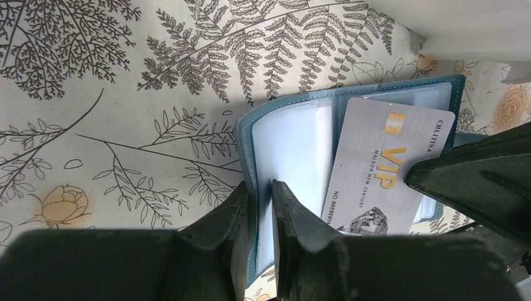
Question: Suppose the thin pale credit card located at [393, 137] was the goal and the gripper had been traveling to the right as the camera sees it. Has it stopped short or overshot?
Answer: stopped short

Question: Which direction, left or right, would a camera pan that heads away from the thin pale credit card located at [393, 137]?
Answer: left

